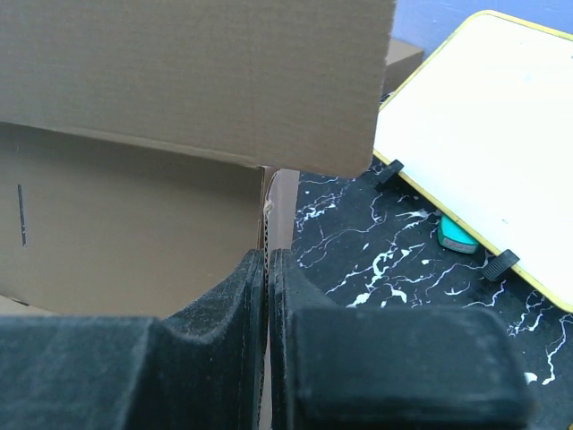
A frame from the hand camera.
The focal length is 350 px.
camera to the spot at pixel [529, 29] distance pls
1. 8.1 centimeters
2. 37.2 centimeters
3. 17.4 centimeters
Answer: 2
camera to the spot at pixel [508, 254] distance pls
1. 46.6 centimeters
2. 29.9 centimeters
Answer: 2
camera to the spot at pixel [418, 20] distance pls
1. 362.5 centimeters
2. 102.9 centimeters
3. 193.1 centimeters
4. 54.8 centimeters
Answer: 4
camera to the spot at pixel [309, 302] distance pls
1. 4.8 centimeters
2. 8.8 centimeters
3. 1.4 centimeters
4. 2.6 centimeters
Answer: 2
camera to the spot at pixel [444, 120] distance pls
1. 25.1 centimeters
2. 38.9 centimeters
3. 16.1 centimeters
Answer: 2
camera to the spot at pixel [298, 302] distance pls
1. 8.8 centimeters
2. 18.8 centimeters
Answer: 1
